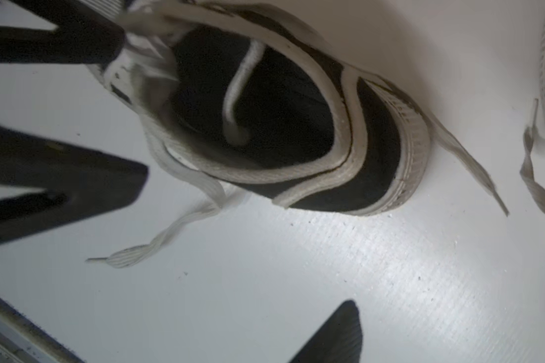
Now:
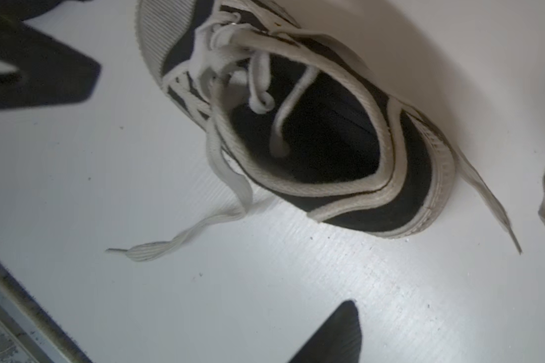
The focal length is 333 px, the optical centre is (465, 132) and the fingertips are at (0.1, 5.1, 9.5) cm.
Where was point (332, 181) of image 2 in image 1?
[292, 164]
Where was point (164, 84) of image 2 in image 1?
[106, 82]
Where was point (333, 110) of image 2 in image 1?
[286, 86]
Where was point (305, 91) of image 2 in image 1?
[252, 70]
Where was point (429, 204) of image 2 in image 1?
[402, 176]
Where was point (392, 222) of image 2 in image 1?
[364, 199]
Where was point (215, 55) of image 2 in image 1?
[144, 39]
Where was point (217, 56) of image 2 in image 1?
[146, 40]
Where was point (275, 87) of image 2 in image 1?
[220, 70]
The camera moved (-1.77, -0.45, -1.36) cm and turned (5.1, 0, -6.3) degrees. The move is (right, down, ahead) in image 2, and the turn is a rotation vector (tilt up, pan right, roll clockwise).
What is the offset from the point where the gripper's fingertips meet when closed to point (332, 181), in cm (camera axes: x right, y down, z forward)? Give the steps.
Same point in image 1: (292, 164)
Lens distortion: small
Corrected for the turn = (292, 164) rotated by (-5.1, 0, 6.3) degrees = (286, 175)
Disparity in x = 286 - 332 = -46 px
Pixels from centre = 286 - 465 = -179 px
Depth = (focal length * move right - pixels from centre * move ahead) / disparity = (333 * (-1.77) - (-179) * (-1.36)) / (-46) = (-589.41 - 243.44) / (-46) = -832.85 / (-46) = 18.1 cm
Right of the camera ~ -7.2 cm
Down from the camera ~ 2.5 cm
Offset = (right, down, depth) - fingertips = (-7.2, 2.5, 18.1) - (0.1, 5.1, 9.5) = (-7.3, -2.6, 8.6) cm
Is that point where the fingertips would close? no
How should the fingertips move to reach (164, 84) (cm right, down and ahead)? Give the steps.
Same point in image 1: (106, 82)
Lens distortion: small
Corrected for the turn = (106, 82) rotated by (-5.1, 0, 6.3) degrees = (117, 74)
Disparity in x = 117 - 164 = -47 px
Pixels from centre = 117 - 465 = -348 px
Depth = (focal length * move right - pixels from centre * move ahead) / disparity = (333 * (-1.77) - (-348) * (-1.36)) / (-47) = (-589.41 - 473.28) / (-47) = -1062.69 / (-47) = 22.6 cm
Right of the camera ~ -20.5 cm
Down from the camera ~ -3.0 cm
Offset = (right, down, depth) - fingertips = (-20.5, -3.0, 22.6) - (0.1, 5.1, 9.5) = (-20.6, -8.1, 13.1) cm
Is that point where the fingertips would close? no
